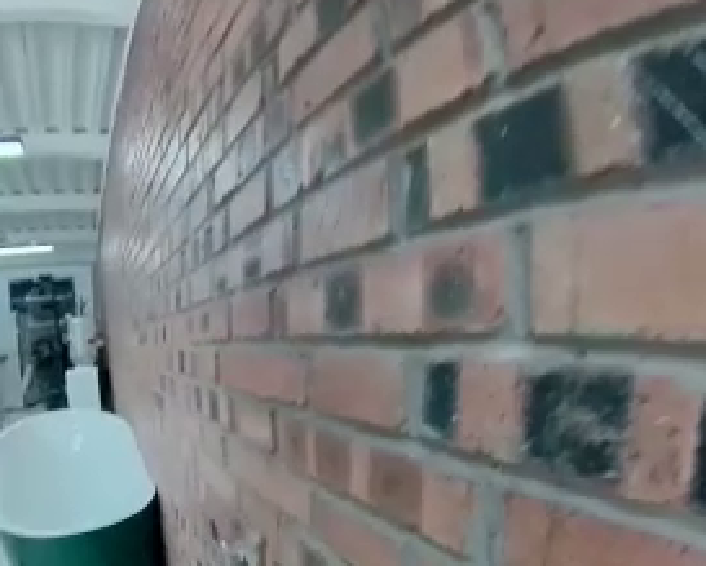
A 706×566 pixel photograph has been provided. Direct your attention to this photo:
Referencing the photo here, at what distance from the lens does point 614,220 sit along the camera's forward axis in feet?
0.498

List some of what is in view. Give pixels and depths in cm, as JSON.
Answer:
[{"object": "brick wall", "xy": [637, 218], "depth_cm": 14.4}]

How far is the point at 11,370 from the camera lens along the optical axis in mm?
3653

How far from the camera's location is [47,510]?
3.442 feet

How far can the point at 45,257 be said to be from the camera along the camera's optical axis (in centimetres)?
412.5

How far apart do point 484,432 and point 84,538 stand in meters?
1.217

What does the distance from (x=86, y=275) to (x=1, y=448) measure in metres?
3.729

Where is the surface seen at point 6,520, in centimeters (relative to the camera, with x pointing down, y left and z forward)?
(66.3, 106.3, 75.6)

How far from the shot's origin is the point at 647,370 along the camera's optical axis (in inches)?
5.32

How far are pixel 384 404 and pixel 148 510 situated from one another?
3.989ft

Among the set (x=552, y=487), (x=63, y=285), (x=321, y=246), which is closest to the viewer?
(x=552, y=487)

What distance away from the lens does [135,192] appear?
1.277 meters

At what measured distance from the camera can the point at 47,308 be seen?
3.944 meters

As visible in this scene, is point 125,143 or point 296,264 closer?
point 296,264

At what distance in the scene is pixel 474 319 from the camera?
0.669 ft

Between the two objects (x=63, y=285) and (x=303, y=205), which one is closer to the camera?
(x=303, y=205)

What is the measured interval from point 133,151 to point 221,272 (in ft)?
3.863

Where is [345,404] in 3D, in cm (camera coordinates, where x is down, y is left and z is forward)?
(9.1, 0.5, 28.7)
